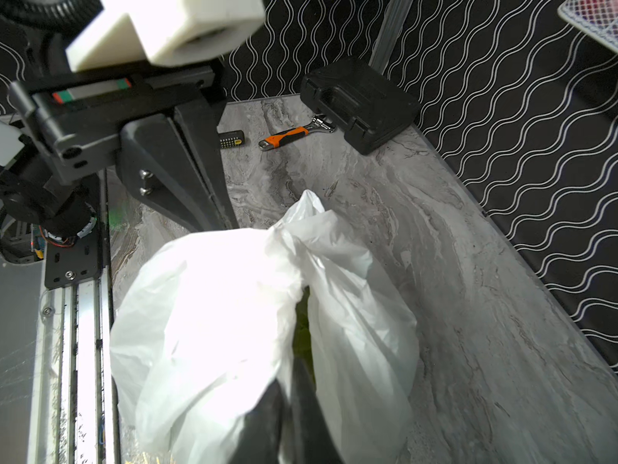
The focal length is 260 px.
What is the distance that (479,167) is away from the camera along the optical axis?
604 mm

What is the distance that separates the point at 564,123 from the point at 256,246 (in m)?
0.602

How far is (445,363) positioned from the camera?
1.378ft

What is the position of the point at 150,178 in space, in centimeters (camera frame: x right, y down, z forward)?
(-8.3, -2.6, 12.9)

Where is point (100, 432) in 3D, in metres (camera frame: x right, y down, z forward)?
(-0.248, 0.221, 0.292)

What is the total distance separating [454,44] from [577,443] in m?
0.694

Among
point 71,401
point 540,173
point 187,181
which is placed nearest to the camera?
point 187,181

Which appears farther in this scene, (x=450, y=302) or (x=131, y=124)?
(x=450, y=302)

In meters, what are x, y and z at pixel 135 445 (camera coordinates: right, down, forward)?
(-0.205, 0.235, 0.295)

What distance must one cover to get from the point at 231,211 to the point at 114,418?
0.335m

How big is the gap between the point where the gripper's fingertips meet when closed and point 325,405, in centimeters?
2.0

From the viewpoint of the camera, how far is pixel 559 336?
485 millimetres

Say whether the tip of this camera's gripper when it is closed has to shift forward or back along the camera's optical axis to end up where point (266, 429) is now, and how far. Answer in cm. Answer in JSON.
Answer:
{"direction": "back", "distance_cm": 3.2}

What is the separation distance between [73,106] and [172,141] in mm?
37

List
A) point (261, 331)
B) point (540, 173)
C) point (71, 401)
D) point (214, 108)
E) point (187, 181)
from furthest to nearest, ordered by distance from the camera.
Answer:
point (540, 173)
point (71, 401)
point (214, 108)
point (187, 181)
point (261, 331)

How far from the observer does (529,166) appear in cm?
52.4

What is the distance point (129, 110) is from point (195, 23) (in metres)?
0.065

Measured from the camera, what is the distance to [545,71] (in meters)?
0.473

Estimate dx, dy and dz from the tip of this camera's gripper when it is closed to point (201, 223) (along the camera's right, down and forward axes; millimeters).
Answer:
(-53, -53, 44)

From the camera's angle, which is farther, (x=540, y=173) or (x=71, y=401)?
(x=540, y=173)

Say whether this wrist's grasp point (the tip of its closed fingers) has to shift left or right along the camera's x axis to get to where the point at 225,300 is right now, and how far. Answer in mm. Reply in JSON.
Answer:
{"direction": "left", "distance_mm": 27}

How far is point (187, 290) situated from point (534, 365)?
561mm

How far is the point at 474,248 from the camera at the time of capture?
0.537 metres

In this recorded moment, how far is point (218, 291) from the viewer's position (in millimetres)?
105

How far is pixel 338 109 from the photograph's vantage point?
60.7 cm

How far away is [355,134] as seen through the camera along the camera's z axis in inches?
23.19

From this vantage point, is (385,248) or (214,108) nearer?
(214,108)
